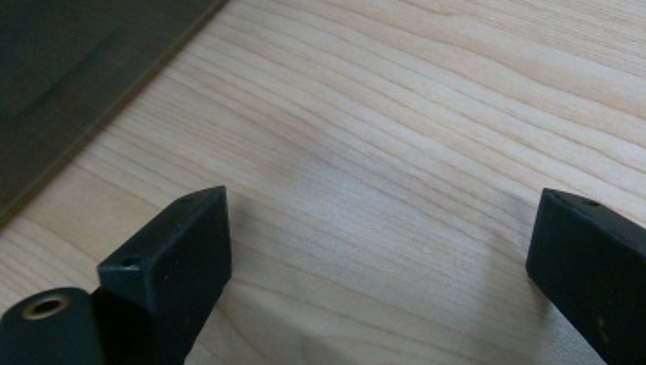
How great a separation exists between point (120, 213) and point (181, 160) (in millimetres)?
23

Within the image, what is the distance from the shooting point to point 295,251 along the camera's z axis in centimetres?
10.3

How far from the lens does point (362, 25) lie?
146 mm

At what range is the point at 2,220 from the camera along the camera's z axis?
0.368ft

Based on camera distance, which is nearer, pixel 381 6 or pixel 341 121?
pixel 341 121

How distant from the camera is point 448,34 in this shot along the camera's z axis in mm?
142

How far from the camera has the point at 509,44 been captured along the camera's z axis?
0.138m

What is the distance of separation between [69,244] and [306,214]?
0.215 feet

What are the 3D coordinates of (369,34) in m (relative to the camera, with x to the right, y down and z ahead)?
(0.018, -0.056, 0.144)

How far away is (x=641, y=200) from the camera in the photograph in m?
0.106

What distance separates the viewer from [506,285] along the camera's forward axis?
0.315ft

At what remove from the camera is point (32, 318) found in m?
0.056

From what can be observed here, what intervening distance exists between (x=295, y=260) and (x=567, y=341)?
0.071 meters

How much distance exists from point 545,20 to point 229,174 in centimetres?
13.2

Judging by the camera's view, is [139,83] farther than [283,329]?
Yes

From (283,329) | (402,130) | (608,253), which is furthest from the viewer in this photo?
(402,130)

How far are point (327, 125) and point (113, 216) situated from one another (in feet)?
0.225

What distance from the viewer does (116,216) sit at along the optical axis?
0.364 feet

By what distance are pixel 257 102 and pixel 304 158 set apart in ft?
0.092

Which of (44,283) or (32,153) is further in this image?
(32,153)

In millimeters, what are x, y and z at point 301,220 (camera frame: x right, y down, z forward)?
(-6, 11, 108)

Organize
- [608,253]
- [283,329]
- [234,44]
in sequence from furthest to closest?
[234,44] → [283,329] → [608,253]

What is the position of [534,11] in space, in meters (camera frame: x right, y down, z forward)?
(0.083, -0.067, 0.147)
